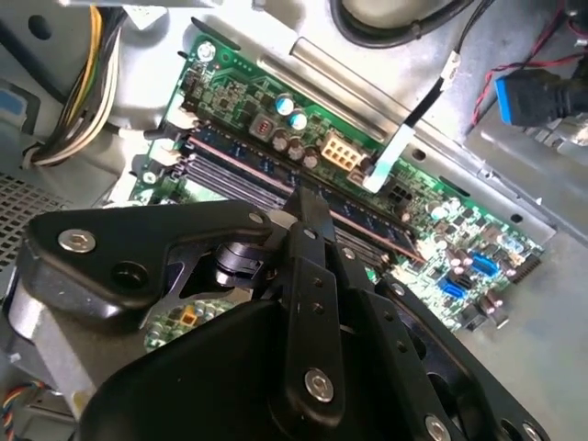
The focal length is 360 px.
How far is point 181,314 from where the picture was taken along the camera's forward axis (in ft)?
0.799

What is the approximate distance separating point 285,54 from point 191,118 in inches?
2.15

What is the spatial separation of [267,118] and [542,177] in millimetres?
123

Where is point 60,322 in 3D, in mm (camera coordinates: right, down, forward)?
(-41, 18, 64)

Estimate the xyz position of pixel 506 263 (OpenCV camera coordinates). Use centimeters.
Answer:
(13.8, 2.8, 23.3)

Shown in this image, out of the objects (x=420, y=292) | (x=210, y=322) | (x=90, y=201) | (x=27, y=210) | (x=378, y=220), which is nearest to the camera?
(x=210, y=322)

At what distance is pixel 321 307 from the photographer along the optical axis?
0.084m

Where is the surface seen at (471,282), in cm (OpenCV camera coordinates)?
(11.8, 4.1, 23.8)

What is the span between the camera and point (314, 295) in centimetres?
8.7

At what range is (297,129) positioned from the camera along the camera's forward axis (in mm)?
178

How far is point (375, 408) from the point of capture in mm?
71

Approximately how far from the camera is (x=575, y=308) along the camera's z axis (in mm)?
209

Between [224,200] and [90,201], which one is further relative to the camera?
[90,201]

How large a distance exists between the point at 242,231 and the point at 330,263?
0.109 feet

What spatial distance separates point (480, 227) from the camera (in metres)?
0.223

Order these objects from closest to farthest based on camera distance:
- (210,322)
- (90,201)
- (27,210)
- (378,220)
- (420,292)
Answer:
(210,322), (27,210), (90,201), (378,220), (420,292)

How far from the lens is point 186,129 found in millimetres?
170

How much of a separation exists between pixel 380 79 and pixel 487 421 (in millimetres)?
163

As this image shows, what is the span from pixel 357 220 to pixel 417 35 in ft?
0.301

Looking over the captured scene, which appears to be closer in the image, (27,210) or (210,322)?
(210,322)

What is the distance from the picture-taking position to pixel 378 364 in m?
0.077

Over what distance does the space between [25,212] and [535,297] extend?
0.285 m
